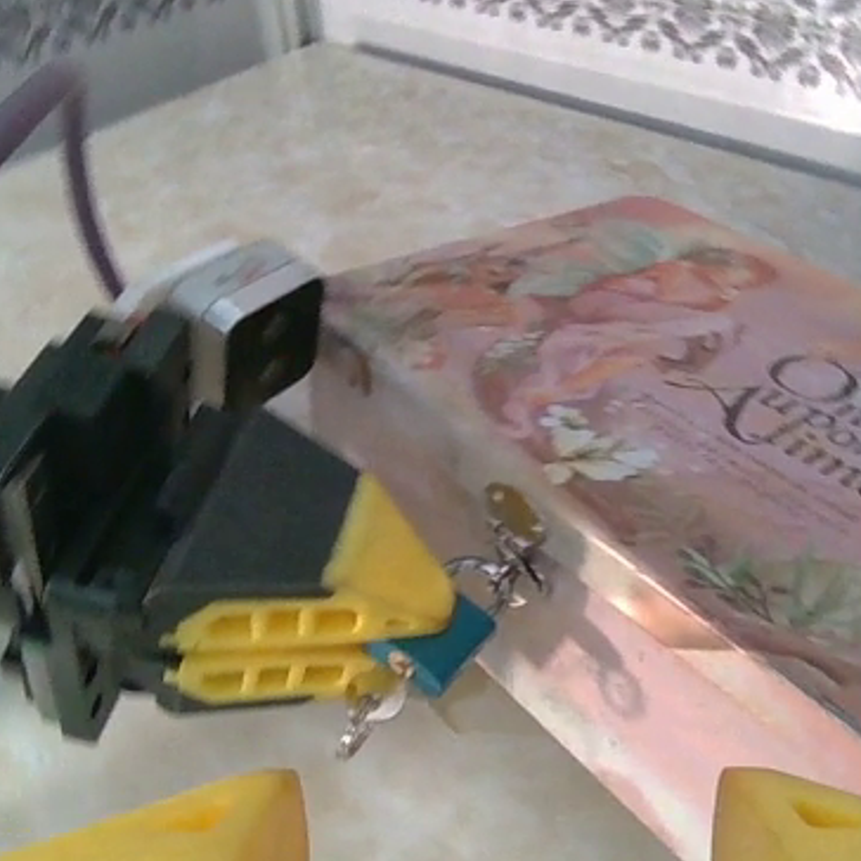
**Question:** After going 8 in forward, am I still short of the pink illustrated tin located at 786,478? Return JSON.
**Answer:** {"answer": false}

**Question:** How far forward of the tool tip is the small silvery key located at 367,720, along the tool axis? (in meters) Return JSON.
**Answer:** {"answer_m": 0.116}

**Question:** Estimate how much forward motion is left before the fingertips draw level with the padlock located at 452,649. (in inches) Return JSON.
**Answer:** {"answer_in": 4.5}

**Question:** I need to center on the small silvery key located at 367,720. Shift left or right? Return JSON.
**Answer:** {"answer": "left"}

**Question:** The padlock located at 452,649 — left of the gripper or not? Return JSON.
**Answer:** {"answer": true}

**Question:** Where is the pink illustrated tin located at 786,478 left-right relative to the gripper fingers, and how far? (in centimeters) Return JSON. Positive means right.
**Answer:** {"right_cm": 7.5}

